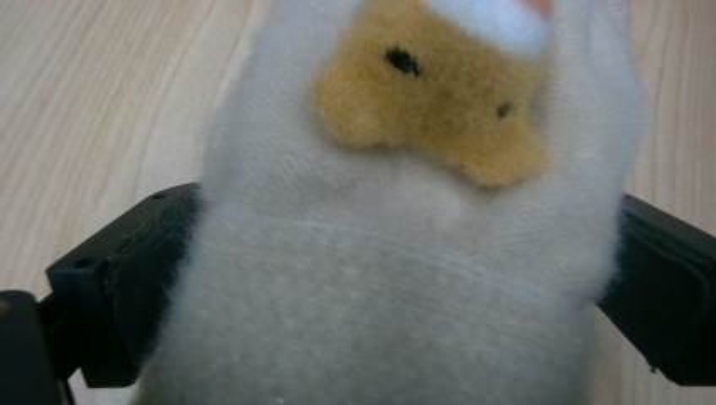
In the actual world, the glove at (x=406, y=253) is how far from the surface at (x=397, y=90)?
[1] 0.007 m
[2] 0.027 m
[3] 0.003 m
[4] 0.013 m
2
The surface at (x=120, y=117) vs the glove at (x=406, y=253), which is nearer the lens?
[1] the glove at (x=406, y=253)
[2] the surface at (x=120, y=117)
1
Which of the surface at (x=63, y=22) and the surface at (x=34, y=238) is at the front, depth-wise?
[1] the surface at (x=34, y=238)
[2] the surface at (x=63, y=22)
1
